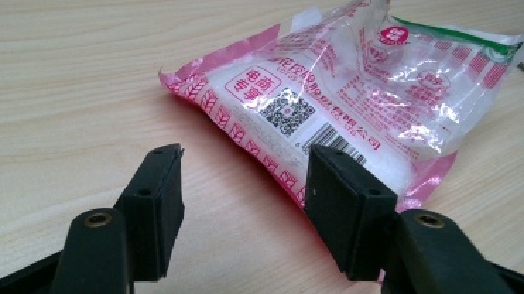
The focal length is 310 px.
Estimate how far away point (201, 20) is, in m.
0.261
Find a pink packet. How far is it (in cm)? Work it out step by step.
Position in the image: (369, 84)
Edges: (181, 96), (488, 109)
Apparent span = √((488 - 181)² + (109 - 96)²) = 307 px
Actual span ≈ 18.9 cm
Distance from the camera = focal length × actual span / apparent span = 310 × 18.9 / 307 = 19.1 cm
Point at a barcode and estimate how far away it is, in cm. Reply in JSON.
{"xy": [326, 137], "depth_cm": 16.0}
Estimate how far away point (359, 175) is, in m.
0.086
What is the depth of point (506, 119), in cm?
25.5
